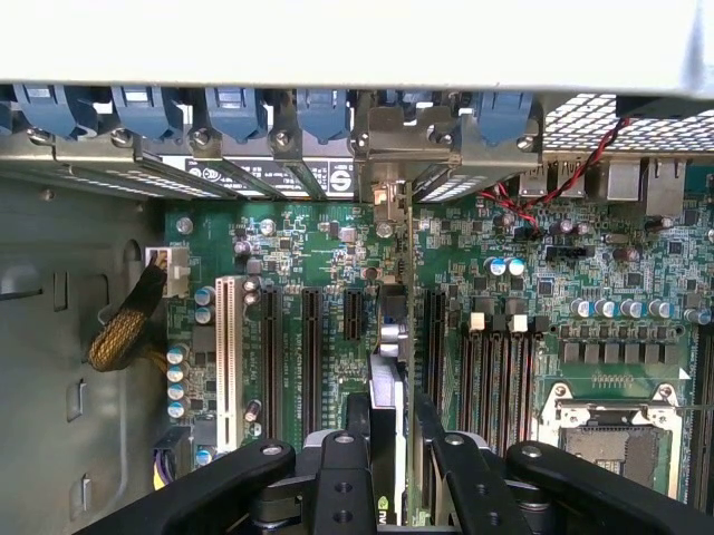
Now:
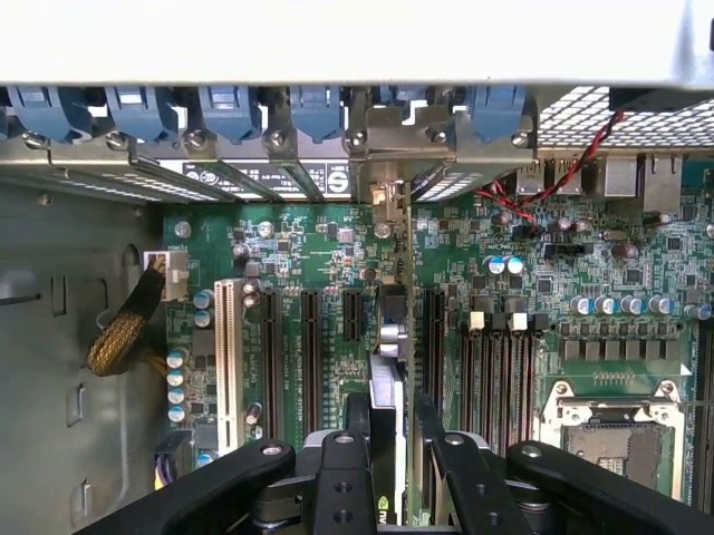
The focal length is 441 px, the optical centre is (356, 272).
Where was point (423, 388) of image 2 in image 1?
[422, 388]
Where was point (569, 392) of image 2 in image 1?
[568, 394]
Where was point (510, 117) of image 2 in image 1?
[516, 121]
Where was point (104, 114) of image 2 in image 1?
[109, 111]
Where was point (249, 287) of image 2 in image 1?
[250, 284]
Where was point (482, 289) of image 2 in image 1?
[483, 290]
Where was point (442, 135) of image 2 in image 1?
[447, 137]
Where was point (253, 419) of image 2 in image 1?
[253, 416]
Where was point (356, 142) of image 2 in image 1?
[361, 143]
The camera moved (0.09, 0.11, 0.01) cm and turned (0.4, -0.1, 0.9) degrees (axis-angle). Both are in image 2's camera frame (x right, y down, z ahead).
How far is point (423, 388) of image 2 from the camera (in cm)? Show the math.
Match in image 1: (422, 388)
Lens distortion: small
With the camera's turn undone = (422, 388) rotated by (-0.4, 0.1, -0.9) degrees = (425, 390)
Disparity in x = 425 − 423 = 2 px, too small to triangulate
Depth by eye ≈ 22.3 cm
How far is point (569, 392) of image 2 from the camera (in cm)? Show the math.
Match in image 1: (568, 394)
Lens distortion: small
With the camera's turn undone = (568, 394) rotated by (-0.4, 0.1, -0.9) degrees = (571, 394)
Disparity in x = 571 − 569 = 2 px, too small to triangulate
Depth by eye ≈ 22.5 cm
